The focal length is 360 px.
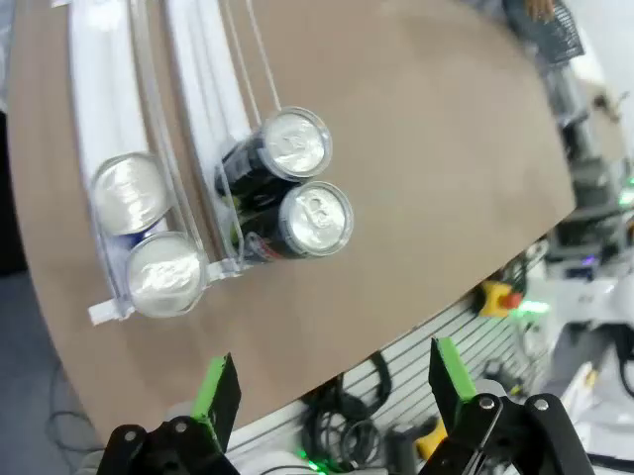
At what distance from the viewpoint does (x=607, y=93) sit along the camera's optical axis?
2.146 metres

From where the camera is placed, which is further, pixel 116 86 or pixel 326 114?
pixel 326 114

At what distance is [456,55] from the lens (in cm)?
60.7

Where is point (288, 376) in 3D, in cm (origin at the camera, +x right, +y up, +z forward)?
(-4.0, -13.7, 38.9)

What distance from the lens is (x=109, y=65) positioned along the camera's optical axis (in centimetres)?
29.3

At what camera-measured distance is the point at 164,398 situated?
31.7 centimetres

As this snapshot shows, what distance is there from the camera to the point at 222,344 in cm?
35.3

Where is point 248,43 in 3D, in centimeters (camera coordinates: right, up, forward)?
(-9.4, 26.3, 38.3)

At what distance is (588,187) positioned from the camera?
2198 mm

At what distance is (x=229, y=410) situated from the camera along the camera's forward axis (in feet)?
0.398

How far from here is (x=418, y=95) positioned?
1.744ft

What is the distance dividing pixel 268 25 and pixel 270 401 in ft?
1.527

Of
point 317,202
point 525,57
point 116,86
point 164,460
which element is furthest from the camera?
point 525,57

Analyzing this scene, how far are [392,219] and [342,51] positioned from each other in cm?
25.3

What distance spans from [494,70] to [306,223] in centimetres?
72.4

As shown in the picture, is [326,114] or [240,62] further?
[326,114]

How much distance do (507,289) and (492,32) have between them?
65.3 centimetres

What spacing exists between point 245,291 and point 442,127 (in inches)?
16.63

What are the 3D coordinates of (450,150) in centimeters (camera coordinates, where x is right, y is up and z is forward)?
(21.2, 17.6, 56.0)

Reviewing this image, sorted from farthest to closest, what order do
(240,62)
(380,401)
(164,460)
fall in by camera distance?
(380,401)
(240,62)
(164,460)

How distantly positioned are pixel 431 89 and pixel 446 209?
8.36 inches

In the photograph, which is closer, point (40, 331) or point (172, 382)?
point (172, 382)

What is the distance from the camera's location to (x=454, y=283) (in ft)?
1.778
